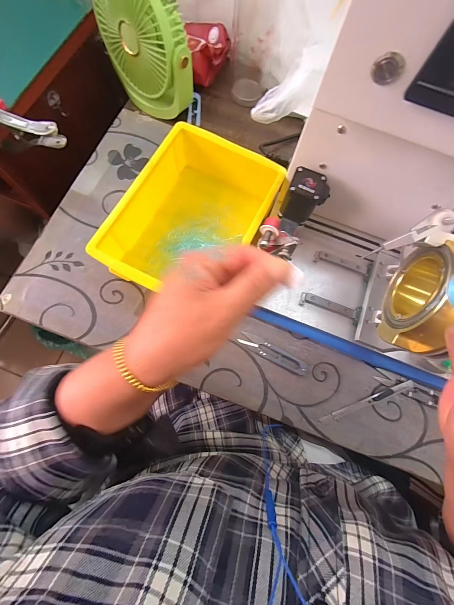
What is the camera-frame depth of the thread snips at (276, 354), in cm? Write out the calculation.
Edge pixels: (241, 336), (307, 373)
Physical span parallel to the image plane ≈ 10.8 cm
Span in the image = √((307 - 241)² + (373 - 336)²) = 76 px
Focal length ≈ 270 px
Distance = focal length · physical span / span in the image = 270 · 10.8 / 76 = 38.4 cm
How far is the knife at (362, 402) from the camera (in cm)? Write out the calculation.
Edge pixels: (319, 419), (413, 381)
Physical span parallel to the image plane ≈ 14.1 cm
Span in the image = √((413 - 319)² + (419 - 381)²) = 101 px
Distance = focal length · physical span / span in the image = 270 · 14.1 / 101 = 37.7 cm
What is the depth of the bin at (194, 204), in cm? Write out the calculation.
Edge pixels: (240, 145), (137, 285)
Physical span parallel to the image plane ≈ 25.3 cm
Span in the image = √((240 - 137)² + (285 - 145)²) = 174 px
Distance = focal length · physical span / span in the image = 270 · 25.3 / 174 = 39.3 cm
